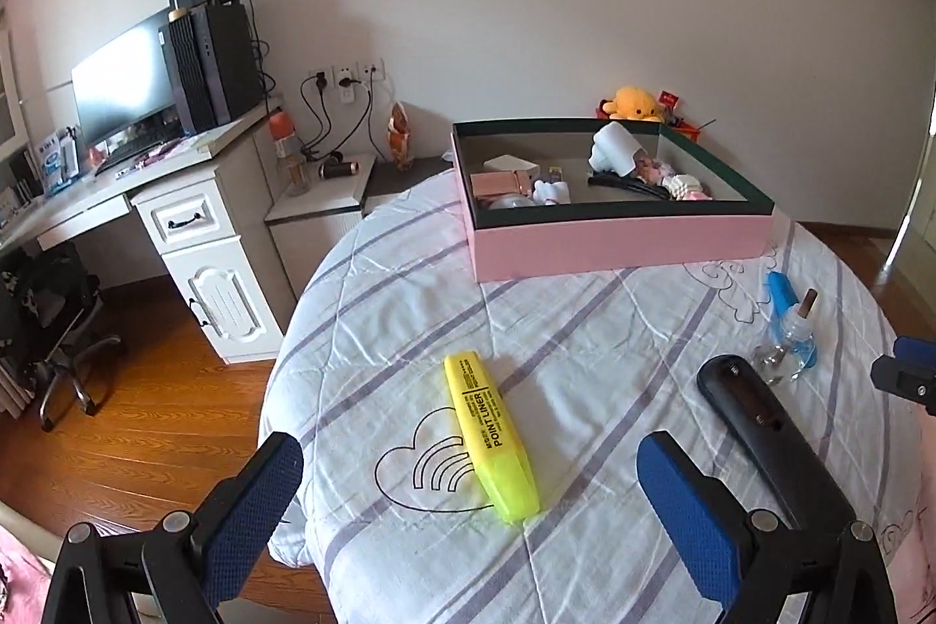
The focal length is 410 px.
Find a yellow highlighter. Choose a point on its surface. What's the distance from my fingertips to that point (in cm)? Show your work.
Where the fingertips would meet: at (465, 423), depth ≈ 13.1 cm
Yellow highlighter: at (495, 450), depth ≈ 18.6 cm
Ahead = object depth − fingertip depth = 18.6 − 13.1 = 5.5 cm
Right of the fingertips ≈ 1.4 cm
Down from the fingertips ≈ 2.8 cm
Straight-line distance = √(ahead² + right² + down²) = √(5.5² + 1.4² + 2.8²) = 6.3 cm
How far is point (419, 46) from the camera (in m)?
1.097
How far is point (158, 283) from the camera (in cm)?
163.7
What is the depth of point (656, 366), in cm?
23.3
